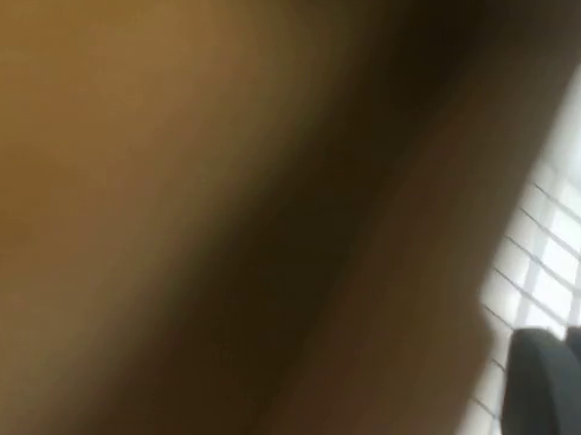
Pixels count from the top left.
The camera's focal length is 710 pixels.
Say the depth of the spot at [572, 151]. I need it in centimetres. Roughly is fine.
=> 63 cm
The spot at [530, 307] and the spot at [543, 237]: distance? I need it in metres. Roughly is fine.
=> 0.08 m
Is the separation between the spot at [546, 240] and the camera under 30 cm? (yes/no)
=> No
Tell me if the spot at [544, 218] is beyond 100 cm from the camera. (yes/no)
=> No
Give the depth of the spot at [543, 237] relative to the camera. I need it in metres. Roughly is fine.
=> 0.62 m
